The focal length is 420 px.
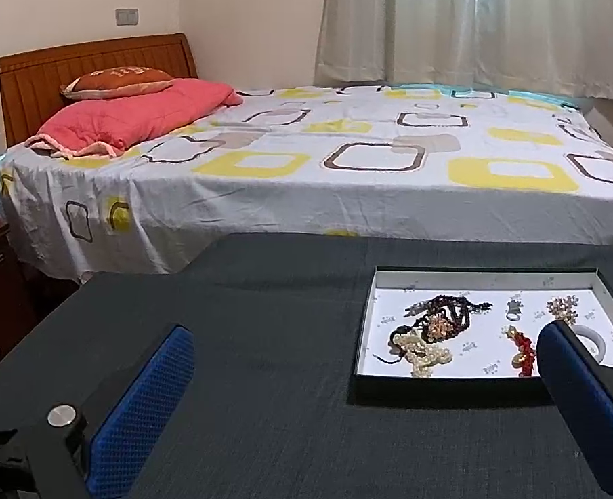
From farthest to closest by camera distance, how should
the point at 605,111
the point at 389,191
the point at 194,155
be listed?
1. the point at 605,111
2. the point at 194,155
3. the point at 389,191

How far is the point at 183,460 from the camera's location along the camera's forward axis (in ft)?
1.15

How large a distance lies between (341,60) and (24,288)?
1749 mm

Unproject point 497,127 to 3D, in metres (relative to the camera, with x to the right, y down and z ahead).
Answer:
(0.583, -0.373, 1.149)

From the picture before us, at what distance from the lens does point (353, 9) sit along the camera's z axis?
5.884ft

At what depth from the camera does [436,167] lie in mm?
812

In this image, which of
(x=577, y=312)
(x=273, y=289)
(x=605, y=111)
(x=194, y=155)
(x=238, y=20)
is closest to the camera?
(x=577, y=312)

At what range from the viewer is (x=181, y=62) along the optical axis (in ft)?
7.12

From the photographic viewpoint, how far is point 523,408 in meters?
0.35

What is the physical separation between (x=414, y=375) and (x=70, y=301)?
1.728 feet

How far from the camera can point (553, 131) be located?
3.657ft

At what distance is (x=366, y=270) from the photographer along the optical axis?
63.9cm

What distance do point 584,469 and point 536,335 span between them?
0.20 m

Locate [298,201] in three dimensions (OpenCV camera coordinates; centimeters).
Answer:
(-1.6, -9.3, 80.4)

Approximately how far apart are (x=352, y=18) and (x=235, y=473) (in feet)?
6.59

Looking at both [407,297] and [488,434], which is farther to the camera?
[407,297]

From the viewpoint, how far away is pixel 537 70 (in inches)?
63.87

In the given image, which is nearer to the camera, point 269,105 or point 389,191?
point 389,191

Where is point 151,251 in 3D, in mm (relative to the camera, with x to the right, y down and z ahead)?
(-367, 11, 939)

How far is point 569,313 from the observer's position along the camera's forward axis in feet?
1.49

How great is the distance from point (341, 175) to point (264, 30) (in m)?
1.63

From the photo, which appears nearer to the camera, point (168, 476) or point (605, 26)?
point (168, 476)

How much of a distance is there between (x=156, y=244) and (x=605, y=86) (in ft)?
6.75
